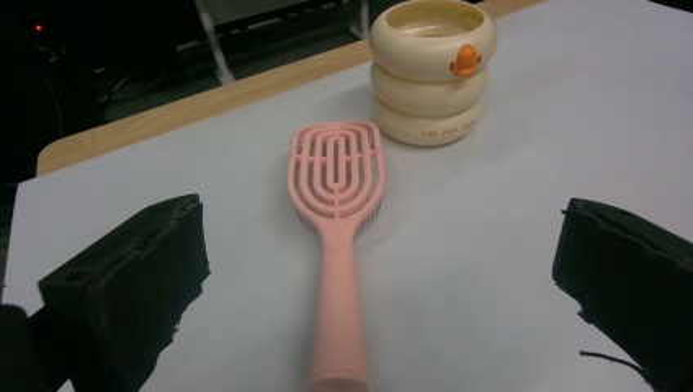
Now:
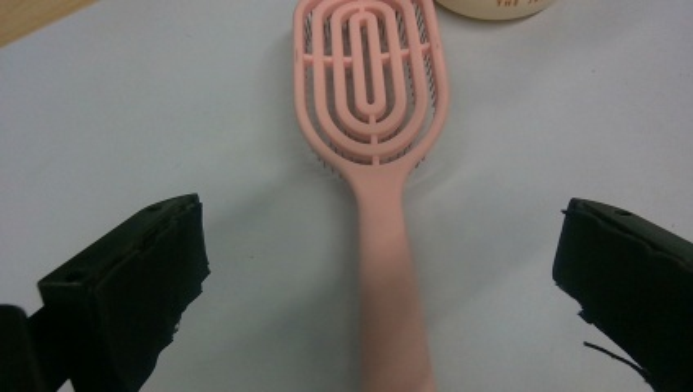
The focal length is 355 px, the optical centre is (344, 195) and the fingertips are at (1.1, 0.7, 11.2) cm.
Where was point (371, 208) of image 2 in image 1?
[331, 244]
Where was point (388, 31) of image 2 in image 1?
[350, 145]
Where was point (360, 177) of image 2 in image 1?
[325, 225]
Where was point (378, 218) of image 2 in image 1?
[334, 249]
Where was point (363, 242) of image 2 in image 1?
[324, 266]
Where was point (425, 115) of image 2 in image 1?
[370, 189]
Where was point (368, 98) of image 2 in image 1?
[334, 180]
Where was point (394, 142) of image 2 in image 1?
[349, 205]
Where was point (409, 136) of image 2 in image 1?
[359, 201]
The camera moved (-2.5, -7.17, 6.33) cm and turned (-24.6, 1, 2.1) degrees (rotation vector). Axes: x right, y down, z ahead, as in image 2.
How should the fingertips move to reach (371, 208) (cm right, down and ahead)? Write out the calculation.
Same point in image 1: (331, 244)
Lens distortion: small
With the camera's turn undone = (331, 244) rotated by (24.6, -1, -2.1) degrees = (323, 89)
Shift in y = 89 - 208 = -119 px
Pixels from centre = 89 - 195 = -106 px
Depth = (focal length · move down - pixels from centre · move ahead) / shift = (355 · (-7.17) - (-106) · 6.33) / (-119) = (-2545.35 - (-670.98)) / (-119) = -1874.37 / (-119) = 15.8 cm
Right of the camera = (x - centre x) · depth / focal length = (371 - 344) · 15.8 / 355 = 1.2 cm
Down from the camera = (y - centre y) · depth / focal length = (208 - 195) · 15.8 / 355 = 0.6 cm
From the fingertips = (right, down, depth) - fingertips = (1.2, 0.6, 15.8) - (1.1, 0.7, 11.2) = (0.1, -0.1, 4.6) cm
If I closed now, would that point be between the fingertips? no
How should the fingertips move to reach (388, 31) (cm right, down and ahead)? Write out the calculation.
Same point in image 1: (350, 145)
Lens distortion: small
With the camera's turn undone = (350, 145) rotated by (24.6, -1, -2.1) degrees = (339, -32)
Shift in y = -32 - 31 = -63 px
Pixels from centre = -32 - 195 = -227 px
Depth = (focal length · move down - pixels from centre · move ahead) / shift = (355 · (-7.17) - (-227) · 6.33) / (-63) = (-2545.35 - (-1436.91)) / (-63) = -1108.44 / (-63) = 17.6 cm
Right of the camera = (x - centre x) · depth / focal length = (388 - 344) · 17.6 / 355 = 2.2 cm
Down from the camera = (y - centre y) · depth / focal length = (31 - 195) · 17.6 / 355 = -8.1 cm
From the fingertips = (right, down, depth) - fingertips = (2.2, -8.1, 17.6) - (1.1, 0.7, 11.2) = (1.1, -8.8, 6.4) cm
If I closed now, would that point be between the fingertips? no
